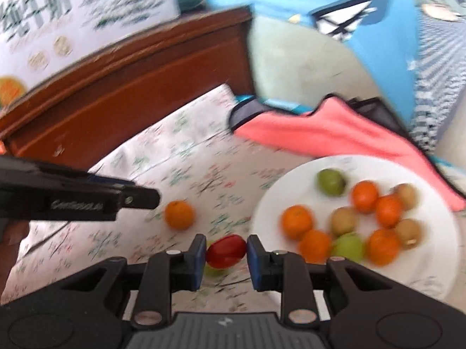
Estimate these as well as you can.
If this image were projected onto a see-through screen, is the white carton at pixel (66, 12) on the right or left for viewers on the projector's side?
left
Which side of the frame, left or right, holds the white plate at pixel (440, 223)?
right
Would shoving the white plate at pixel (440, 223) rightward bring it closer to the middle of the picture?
no
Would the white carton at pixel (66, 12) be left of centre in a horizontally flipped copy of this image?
no
